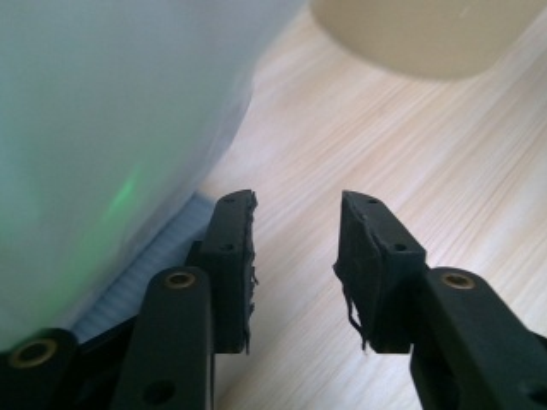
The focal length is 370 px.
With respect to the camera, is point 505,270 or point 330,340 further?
point 505,270

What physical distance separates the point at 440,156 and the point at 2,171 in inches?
7.54

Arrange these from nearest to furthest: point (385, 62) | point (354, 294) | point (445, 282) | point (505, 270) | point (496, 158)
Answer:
point (445, 282) → point (354, 294) → point (505, 270) → point (496, 158) → point (385, 62)

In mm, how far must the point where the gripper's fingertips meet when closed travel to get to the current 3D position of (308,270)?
43

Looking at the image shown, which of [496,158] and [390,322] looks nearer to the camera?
[390,322]

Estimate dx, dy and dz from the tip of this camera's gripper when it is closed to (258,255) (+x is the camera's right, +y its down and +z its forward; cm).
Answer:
(-1.3, 1.3, 3.8)

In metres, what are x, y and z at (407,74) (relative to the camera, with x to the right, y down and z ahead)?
(0.080, -0.078, 0.223)

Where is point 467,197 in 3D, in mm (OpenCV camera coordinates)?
(96, -4, 184)

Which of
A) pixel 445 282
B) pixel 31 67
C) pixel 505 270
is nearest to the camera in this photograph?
pixel 445 282

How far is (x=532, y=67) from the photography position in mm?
250

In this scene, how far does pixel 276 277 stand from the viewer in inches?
5.83

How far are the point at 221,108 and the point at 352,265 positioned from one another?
12.1cm

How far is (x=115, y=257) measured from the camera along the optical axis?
5.57 inches

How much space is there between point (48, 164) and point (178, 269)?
0.086 metres

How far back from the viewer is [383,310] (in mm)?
77

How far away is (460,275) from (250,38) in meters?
0.183

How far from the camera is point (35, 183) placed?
12.4cm

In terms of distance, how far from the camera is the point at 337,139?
19.0 centimetres

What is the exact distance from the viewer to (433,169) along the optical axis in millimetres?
190

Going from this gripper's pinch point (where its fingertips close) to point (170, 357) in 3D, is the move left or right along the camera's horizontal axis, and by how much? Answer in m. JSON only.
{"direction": "left", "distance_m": 0.022}

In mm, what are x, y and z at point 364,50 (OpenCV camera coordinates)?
(55, -93, 223)

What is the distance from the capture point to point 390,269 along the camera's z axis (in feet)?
0.244

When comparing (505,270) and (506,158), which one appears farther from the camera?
(506,158)

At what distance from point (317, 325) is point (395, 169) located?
0.089 m

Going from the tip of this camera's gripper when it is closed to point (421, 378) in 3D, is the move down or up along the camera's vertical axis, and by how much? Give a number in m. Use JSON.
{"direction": "down", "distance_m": 0.025}

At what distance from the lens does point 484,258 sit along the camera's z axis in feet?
0.551

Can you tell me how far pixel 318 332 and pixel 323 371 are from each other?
1.4 cm
